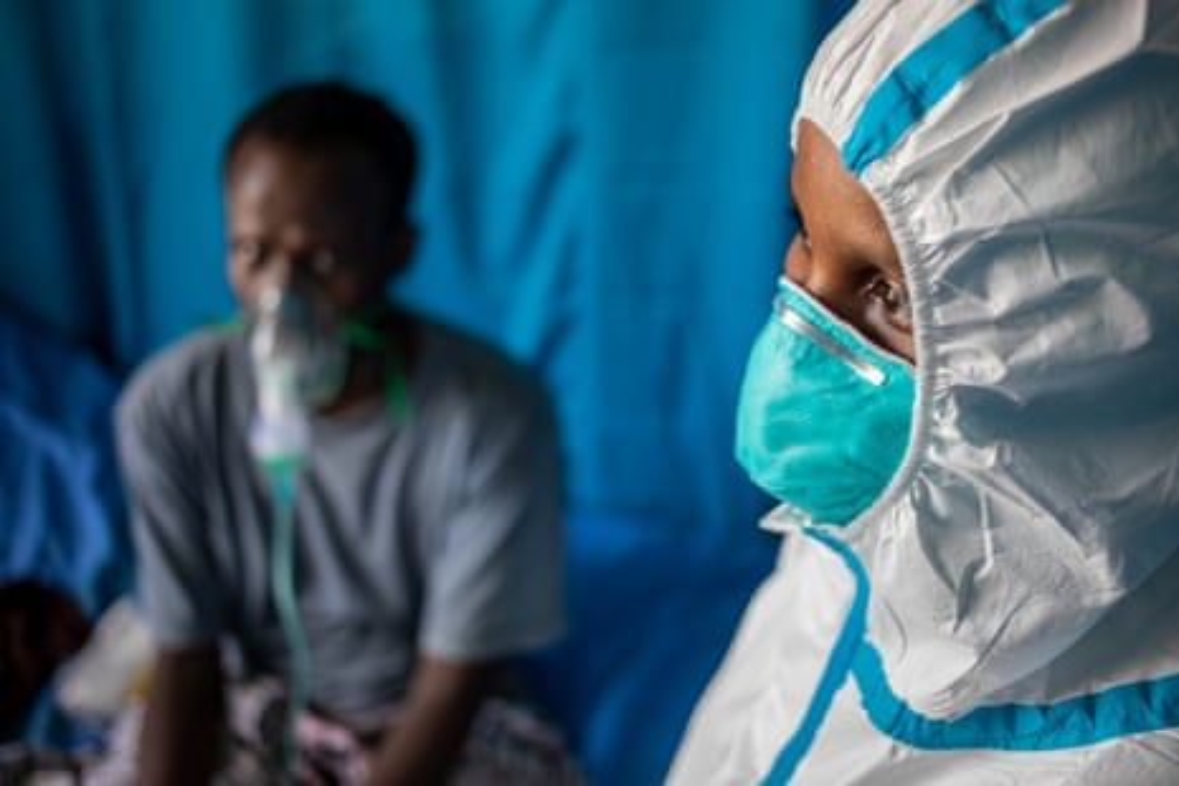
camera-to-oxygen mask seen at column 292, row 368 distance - 5 feet
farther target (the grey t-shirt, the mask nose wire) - the grey t-shirt
